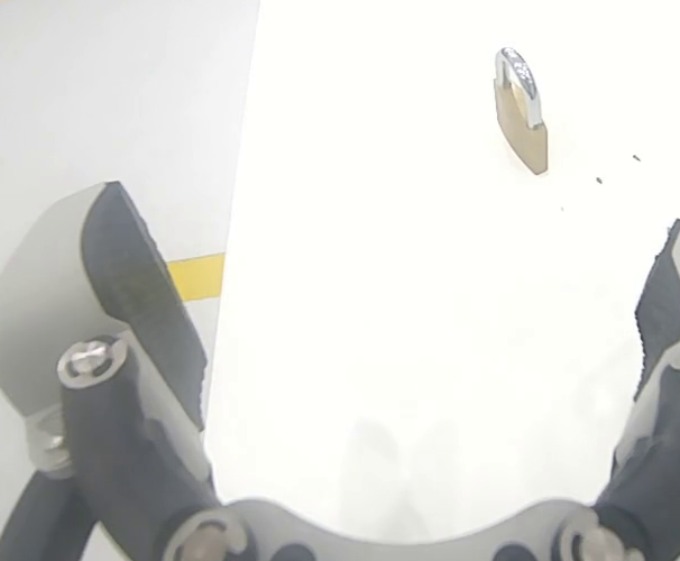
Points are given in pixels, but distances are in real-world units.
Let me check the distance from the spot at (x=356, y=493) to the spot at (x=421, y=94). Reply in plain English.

The 3D distance between the spot at (x=356, y=493) and the spot at (x=421, y=94) comes to 216 mm.

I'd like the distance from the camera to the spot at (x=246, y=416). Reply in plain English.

The photo places the spot at (x=246, y=416) at a depth of 263 mm.

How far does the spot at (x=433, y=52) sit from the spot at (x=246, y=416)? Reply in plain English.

Measured in 3D, the distance from the spot at (x=246, y=416) to the spot at (x=433, y=52) is 236 mm.

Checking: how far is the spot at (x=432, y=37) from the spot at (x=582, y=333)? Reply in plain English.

The spot at (x=582, y=333) lies at a distance from the spot at (x=432, y=37) of about 213 mm.

